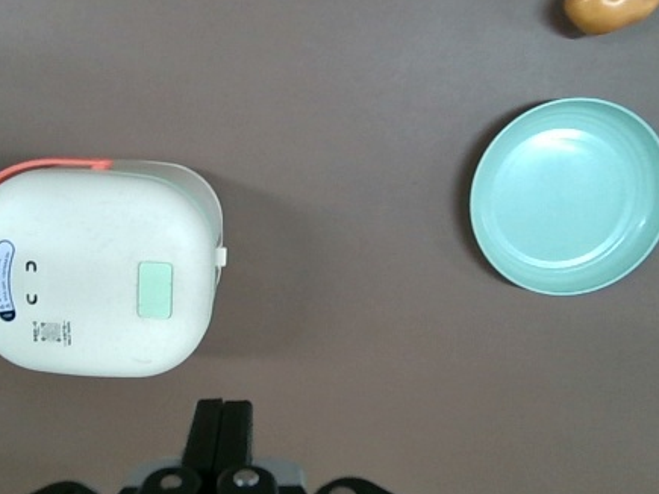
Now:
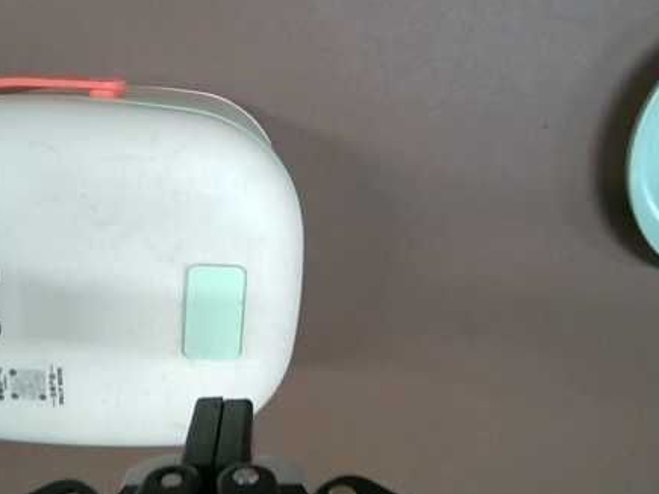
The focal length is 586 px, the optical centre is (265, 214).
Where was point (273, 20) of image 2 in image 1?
[221, 115]
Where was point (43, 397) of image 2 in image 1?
[59, 340]
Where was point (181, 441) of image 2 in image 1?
[139, 372]
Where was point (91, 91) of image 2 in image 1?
[92, 166]
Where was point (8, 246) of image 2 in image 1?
[42, 251]
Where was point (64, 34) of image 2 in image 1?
[86, 127]
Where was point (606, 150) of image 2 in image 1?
[461, 199]
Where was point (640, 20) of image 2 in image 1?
[473, 109]
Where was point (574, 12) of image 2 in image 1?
[426, 105]
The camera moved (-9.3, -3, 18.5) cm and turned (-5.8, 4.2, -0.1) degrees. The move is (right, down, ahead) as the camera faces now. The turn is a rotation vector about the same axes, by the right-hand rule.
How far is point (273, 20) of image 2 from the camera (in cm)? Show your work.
In image 1: (221, 115)
Lens distortion: small
Without the rotation = (221, 115) rotated by (5.8, -4.2, 0.1) degrees = (176, 51)
Disparity in x = 176 - 273 = -97 px
Pixels from centre = 176 - 265 = -89 px
Depth = (focal length * move right - pixels from centre * move ahead) / disparity = (586 * (-9.3) - (-89) * 18.5) / (-97) = (-5449.8 - (-1646.5)) / (-97) = -3803.3 / (-97) = 39.2 cm
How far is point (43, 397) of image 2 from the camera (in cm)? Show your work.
In image 1: (59, 340)
Lens distortion: small
Without the rotation = (59, 340) rotated by (5.8, -4.2, 0.1) degrees = (13, 281)
Disparity in y = 281 - 397 = -116 px
Pixels from centre = 281 - 214 = 67 px
Depth = (focal length * move down - pixels from centre * move ahead) / disparity = (586 * (-3) - 67 * 18.5) / (-116) = (-1758 - 1239.5) / (-116) = -2997.5 / (-116) = 25.8 cm
